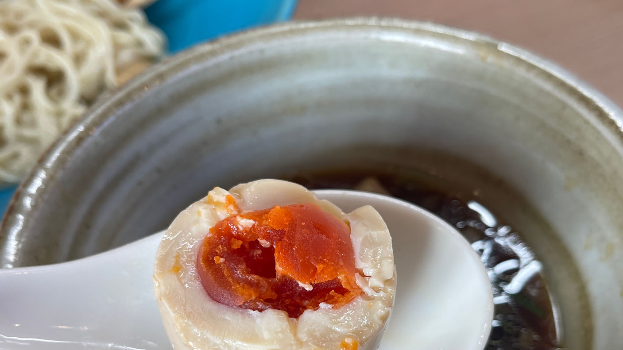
Could you estimate how far the halved marinated egg is from the camera in centimetres?
Answer:
approximately 13.1 cm
How much distance separates the camera from the orange egg yolk in centimetres?
Answer:
approximately 12.8 cm
Range to the spot at <226, 259> in centimetres?
Answer:
approximately 13.2 cm
If I drew a straight line from the halved marinated egg at <275, 292> to the orange egg yolk at <279, 259>, how long would it be in centimetres?
Answer:
approximately 0.7 cm
Depth estimate for the spot at <499, 88>, please. Answer in centimetres.
Answer:
approximately 16.3 cm
How far away from the viewer does the spot at <333, 324> sit in centimetres?
Answer:
approximately 12.8 cm
